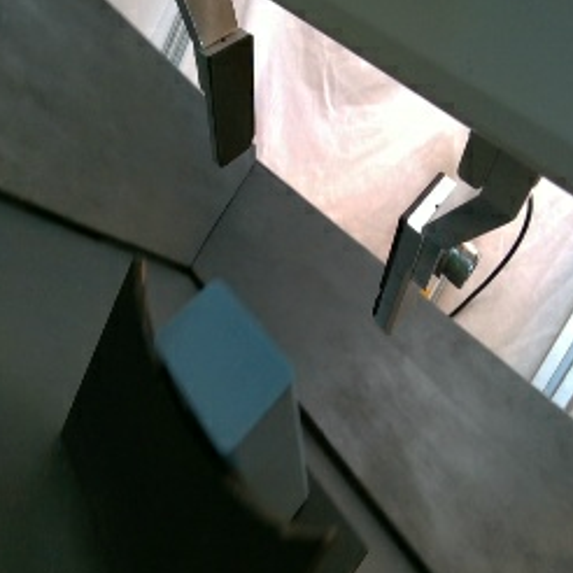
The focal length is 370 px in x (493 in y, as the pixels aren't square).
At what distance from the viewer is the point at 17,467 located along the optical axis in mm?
145

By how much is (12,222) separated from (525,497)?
18.14 inches

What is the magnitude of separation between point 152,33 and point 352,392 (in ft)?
2.949

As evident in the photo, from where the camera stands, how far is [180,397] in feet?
0.446

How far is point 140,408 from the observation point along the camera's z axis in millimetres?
144

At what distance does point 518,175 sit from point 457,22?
0.034 meters

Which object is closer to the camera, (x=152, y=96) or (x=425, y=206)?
(x=425, y=206)

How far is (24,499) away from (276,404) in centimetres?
10.4

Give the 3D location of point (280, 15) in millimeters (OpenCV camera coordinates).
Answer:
(-13, -448, 801)

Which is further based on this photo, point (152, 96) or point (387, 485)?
point (152, 96)

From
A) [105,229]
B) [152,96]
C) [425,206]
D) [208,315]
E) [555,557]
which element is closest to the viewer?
[425,206]

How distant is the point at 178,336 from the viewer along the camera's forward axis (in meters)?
0.140

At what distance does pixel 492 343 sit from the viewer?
48.8 cm

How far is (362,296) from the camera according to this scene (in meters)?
0.442

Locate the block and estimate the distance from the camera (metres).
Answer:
[222, 376], 0.129 metres

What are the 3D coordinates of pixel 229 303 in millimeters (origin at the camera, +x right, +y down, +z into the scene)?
(-23, 5, 145)

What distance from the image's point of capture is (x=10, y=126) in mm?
304

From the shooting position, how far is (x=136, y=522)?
137mm
